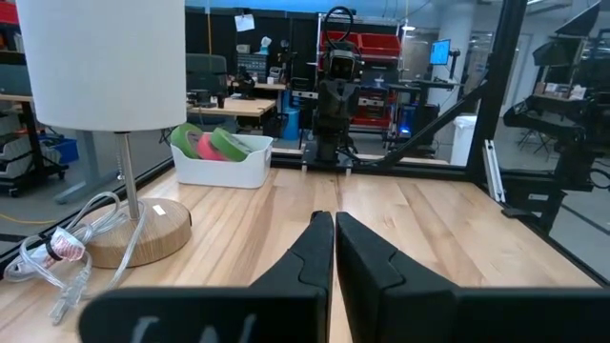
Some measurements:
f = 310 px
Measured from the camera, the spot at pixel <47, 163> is 267.5 centimetres away.
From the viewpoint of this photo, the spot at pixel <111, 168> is 295.6 centimetres away.
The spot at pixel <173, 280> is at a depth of 35.9 centimetres.
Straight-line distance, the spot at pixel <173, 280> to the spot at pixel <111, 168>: 312.7 centimetres.
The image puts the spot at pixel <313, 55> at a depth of 477.8 centimetres.
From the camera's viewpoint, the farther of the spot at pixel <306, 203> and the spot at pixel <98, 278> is the spot at pixel <306, 203>.
